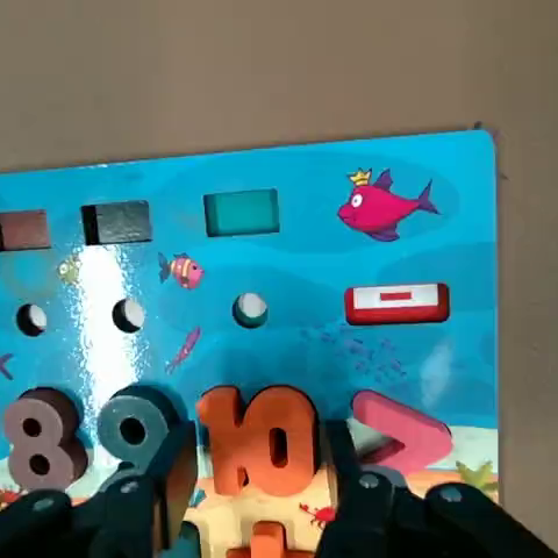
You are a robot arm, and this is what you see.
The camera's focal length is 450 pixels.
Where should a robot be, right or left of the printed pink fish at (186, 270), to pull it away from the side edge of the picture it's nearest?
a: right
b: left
a
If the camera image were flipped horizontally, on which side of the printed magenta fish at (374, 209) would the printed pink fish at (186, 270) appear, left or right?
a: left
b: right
b
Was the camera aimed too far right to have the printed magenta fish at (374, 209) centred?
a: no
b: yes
a
